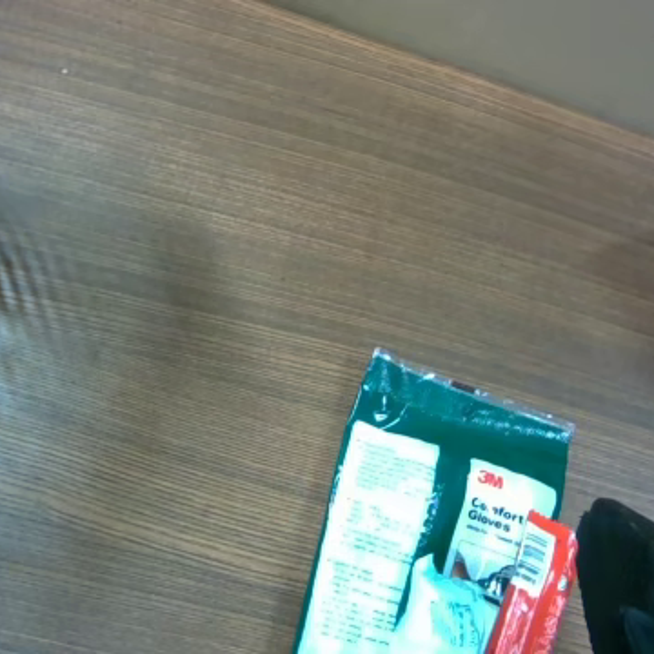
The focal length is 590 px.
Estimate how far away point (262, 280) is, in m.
0.373
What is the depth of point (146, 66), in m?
0.408
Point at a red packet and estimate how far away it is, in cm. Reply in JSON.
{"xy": [535, 596], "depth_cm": 32.8}
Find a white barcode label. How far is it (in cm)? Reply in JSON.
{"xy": [535, 556], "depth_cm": 33.4}
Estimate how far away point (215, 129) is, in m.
0.400
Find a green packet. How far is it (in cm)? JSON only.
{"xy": [455, 456], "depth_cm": 34.4}
